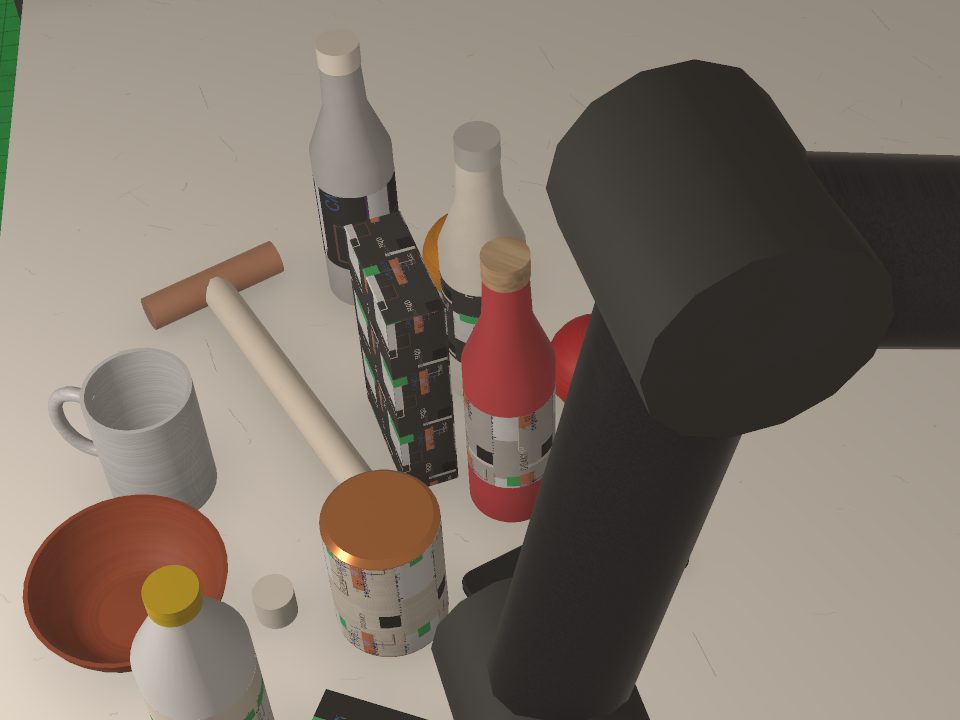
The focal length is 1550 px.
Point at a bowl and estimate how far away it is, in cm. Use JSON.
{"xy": [111, 572], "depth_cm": 103.9}
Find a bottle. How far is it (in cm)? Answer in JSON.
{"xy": [507, 388], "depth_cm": 95.7}
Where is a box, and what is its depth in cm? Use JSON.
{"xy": [403, 347], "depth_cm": 96.9}
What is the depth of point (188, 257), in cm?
124.3
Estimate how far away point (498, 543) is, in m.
1.052
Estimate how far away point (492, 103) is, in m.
1.356
